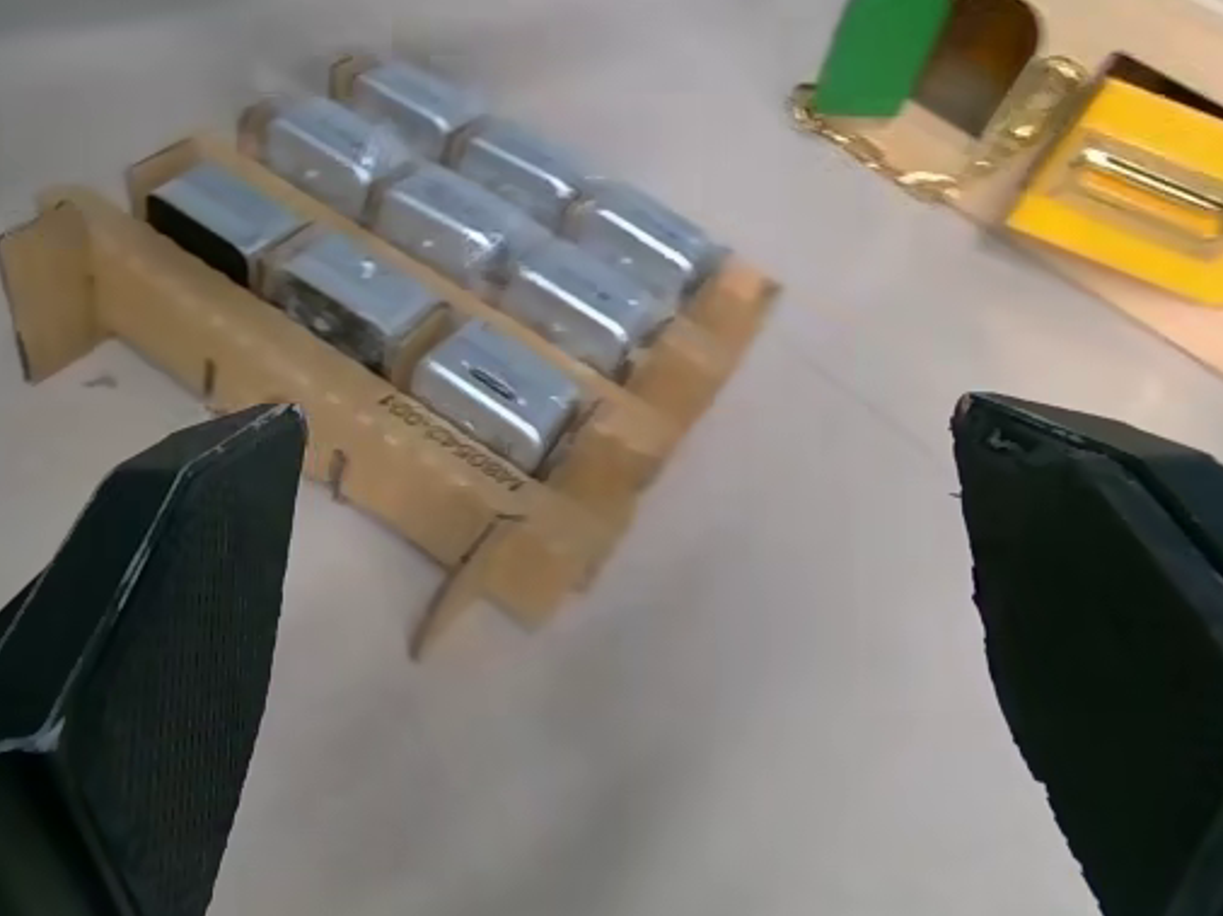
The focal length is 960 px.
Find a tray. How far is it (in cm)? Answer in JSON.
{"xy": [496, 489], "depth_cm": 23.9}
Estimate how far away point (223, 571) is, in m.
0.078
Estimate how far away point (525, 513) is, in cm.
23.6
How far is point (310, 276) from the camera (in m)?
0.261
